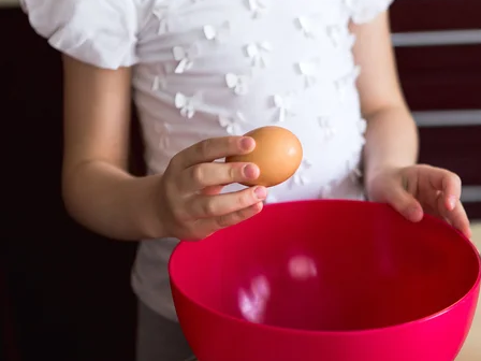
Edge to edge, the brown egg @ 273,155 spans 46 mm.
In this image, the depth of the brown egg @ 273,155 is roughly 866 mm.
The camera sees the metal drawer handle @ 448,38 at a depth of 1847 mm.
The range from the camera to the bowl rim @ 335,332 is 743 mm.
